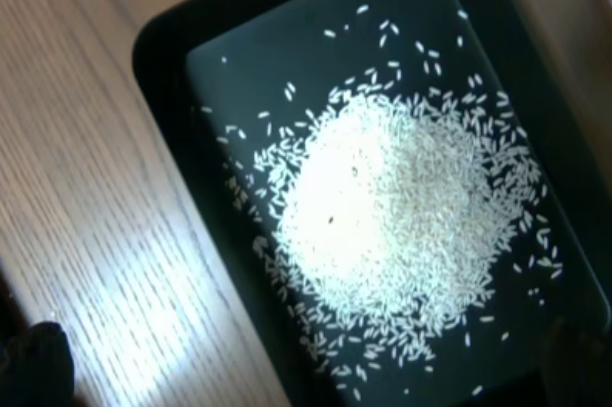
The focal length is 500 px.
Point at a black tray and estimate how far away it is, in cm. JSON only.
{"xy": [235, 43], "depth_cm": 28.7}
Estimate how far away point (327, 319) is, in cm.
28.5
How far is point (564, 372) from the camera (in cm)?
8.4
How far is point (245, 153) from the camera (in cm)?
28.7
